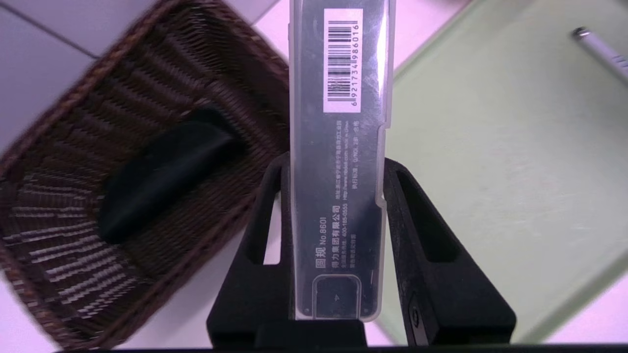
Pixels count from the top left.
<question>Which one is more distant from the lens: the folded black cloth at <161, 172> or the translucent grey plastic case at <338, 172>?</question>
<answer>The folded black cloth lies farther out.</answer>
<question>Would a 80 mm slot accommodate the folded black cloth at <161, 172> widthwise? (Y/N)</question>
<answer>Y</answer>
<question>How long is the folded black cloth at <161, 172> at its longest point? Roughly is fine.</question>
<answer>17 cm, roughly.</answer>
